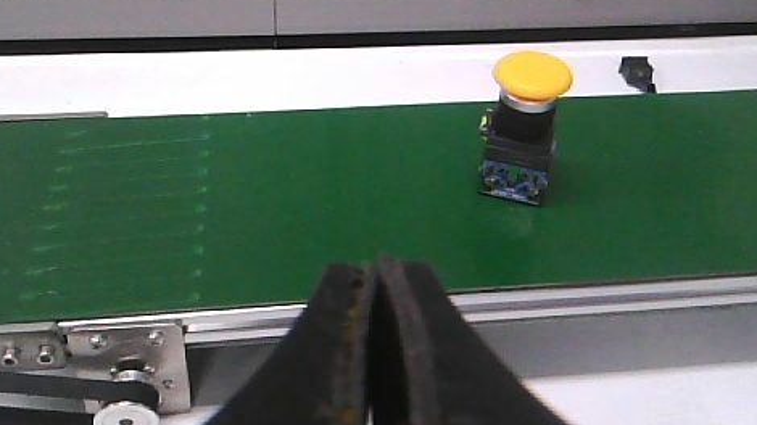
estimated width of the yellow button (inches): 1.5
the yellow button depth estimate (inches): 15.3
